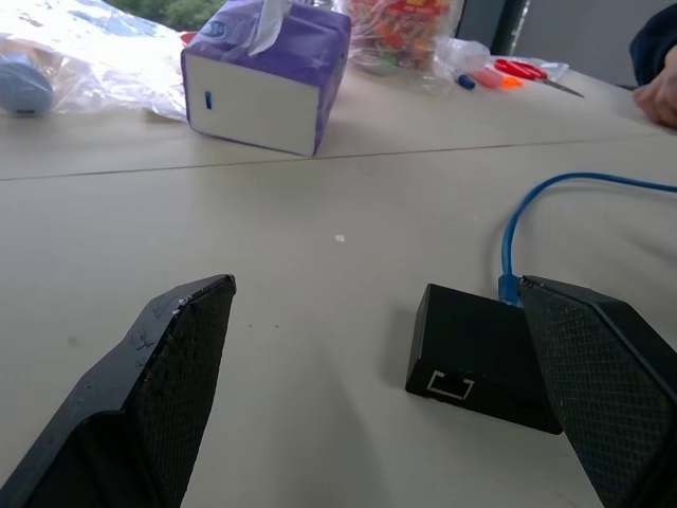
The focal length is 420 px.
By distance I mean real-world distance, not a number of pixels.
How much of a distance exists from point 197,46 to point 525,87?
47.6 centimetres

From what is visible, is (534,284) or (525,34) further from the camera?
(525,34)

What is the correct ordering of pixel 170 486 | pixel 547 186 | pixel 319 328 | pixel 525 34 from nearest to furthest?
pixel 170 486
pixel 319 328
pixel 547 186
pixel 525 34

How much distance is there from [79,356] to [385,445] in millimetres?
104

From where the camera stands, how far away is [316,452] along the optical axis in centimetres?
12.2

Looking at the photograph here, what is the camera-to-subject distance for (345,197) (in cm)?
25.7

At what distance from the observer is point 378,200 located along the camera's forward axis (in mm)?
259

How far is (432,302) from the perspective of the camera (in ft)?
0.531

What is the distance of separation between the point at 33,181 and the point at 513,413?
10.06 inches

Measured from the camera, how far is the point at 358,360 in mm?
155

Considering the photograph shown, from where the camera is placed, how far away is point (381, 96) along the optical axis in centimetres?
42.7

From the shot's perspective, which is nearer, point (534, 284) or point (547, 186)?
point (534, 284)

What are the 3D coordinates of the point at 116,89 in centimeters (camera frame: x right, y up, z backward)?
(-15.7, 12.0, -29.2)

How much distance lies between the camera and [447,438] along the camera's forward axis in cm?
13.3

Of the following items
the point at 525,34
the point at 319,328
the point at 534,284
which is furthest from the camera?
the point at 525,34

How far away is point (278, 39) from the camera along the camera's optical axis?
0.269m

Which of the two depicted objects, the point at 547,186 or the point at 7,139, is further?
the point at 547,186

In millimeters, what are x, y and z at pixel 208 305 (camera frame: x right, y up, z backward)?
(-26, -10, -85)

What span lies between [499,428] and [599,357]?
0.264ft

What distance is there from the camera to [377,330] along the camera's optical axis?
0.558 feet

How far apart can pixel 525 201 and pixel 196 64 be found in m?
0.232

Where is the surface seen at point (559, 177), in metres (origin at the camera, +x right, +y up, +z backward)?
(0.170, 0.062, -0.319)

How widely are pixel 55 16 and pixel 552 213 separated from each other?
0.403 metres
